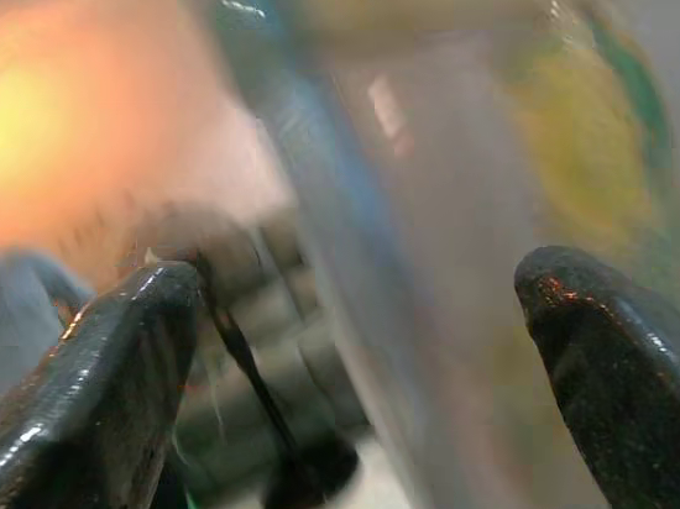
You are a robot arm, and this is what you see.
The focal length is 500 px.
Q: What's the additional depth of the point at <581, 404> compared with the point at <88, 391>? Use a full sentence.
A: From the viewpoint, the point at <581, 404> is farther than the point at <88, 391> by approximately 0.020 m.
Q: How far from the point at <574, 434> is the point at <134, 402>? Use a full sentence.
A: The segment joining the point at <134, 402> and the point at <574, 434> has a length of 0.069 m.
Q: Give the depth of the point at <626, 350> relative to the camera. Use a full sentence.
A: The point at <626, 350> lies at roughly 0.067 m from the camera.
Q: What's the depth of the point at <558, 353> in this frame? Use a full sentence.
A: The z-distance from the camera to the point at <558, 353> is 0.088 m.
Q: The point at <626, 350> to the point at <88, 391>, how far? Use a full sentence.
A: Between the point at <626, 350> and the point at <88, 391>, the distance is 0.068 m.
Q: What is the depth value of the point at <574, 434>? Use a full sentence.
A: The point at <574, 434> lies at roughly 0.084 m from the camera.
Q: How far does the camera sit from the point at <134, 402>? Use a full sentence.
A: The estimated depth of the point at <134, 402> from the camera is 0.070 m.
